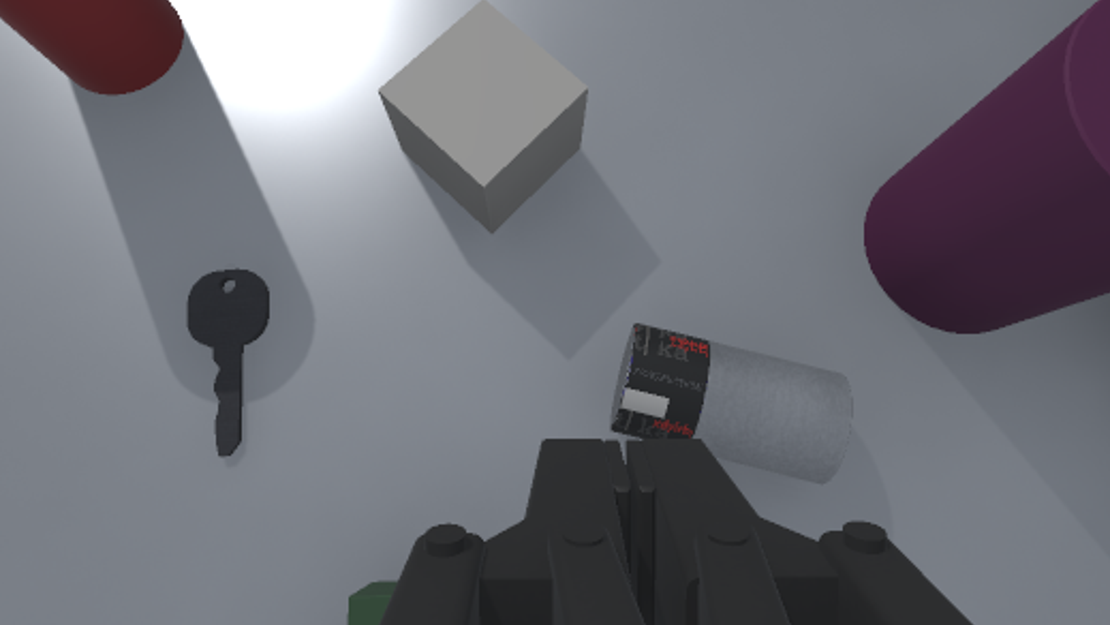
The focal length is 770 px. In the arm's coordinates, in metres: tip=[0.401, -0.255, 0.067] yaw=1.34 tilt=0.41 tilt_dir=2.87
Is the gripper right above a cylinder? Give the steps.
Cylinder: pixel (1076, 168)
Spot straight below the gripper: (592, 495)
Error right in the picture ≈ 0.078 m
Error up in the picture ≈ 0.052 m
Picture right, in the arm's axes = (cos(yaw), sin(yaw)) = (cos(1.34), sin(1.34)) = (0.229, 0.973)
Picture up, in the arm's axes = (-sin(yaw), cos(yaw)) = (-0.973, 0.229)
Move = error right × picture right + error up × picture up = 0.078 × (0.229, 0.973) + 0.052 × (-0.973, 0.229) = (-0.033, 0.088) m
Target = tip + move = (0.401, -0.255) + (-0.033, 0.088) = (0.368, -0.167) m
Distance to move = √((-0.033)² + 0.088²) = 0.094 m
Lined up (within 0.02 m)? 0.094 ≥ 0.02, so no
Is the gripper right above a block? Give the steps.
Block: pixel (486, 114)
Spot straight below the gripper: (592, 495)
Error right in the picture ≈ -0.025 m
Error up in the picture ≈ 0.085 m
Picture right, in the arm's axes = (cos(yaw), sin(yaw)) = (cos(1.34), sin(1.34)) = (0.229, 0.973)
Picture up, in the arm's axes = (-sin(yaw), cos(yaw)) = (-0.973, 0.229)
Move = error right × picture right + error up × picture up = -0.025 × (0.229, 0.973) + 0.085 × (-0.973, 0.229) = (-0.088, -0.005) m
Target = tip + move = (0.401, -0.255) + (-0.088, -0.005) = (0.313, -0.260) m
Distance to move = √((-0.088)² + (-0.005)²) = 0.088 m
Lined up (within 0.02 m)? 0.088 ≥ 0.02, so no
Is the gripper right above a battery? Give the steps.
Battery: pixel (734, 403)
Spot straight below the gripper: (592, 495)
Error right in the picture ≈ 0.030 m
Error up in the picture ≈ 0.019 m
Picture right, in the arm's axes = (cos(yaw), sin(yaw)) = (cos(1.34), sin(1.34)) = (0.229, 0.973)
Picture up, in the arm's axes = (-sin(yaw), cos(yaw)) = (-0.973, 0.229)
Move = error right × picture right + error up × picture up = 0.030 × (0.229, 0.973) + 0.019 × (-0.973, 0.229) = (-0.012, 0.034) m
Target = tip + move = (0.401, -0.255) + (-0.012, 0.034) = (0.389, -0.221) m
Distance to move = √((-0.012)² + 0.034²) = 0.036 m
Lined up (within 0.02 m)? 0.036 ≥ 0.02, so no
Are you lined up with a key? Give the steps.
Key: pixel (227, 339)
Spot straight below the gripper: (592, 495)
Error right in the picture ≈ -0.090 m
Error up in the picture ≈ 0.037 m
Picture right, in the arm's axes = (cos(yaw), sin(yaw)) = (cos(1.34), sin(1.34)) = (0.229, 0.973)
Picture up, in the arm's axes = (-sin(yaw), cos(yaw)) = (-0.973, 0.229)
Move = error right × picture right + error up × picture up = -0.090 × (0.229, 0.973) + 0.037 × (-0.973, 0.229) = (-0.057, -0.079) m
Target = tip + move = (0.401, -0.255) + (-0.057, -0.079) = (0.344, -0.334) m
Distance to move = √((-0.057)² + (-0.079)²) = 0.097 m
Lined up (within 0.02 m)? 0.097 ≥ 0.02, so no
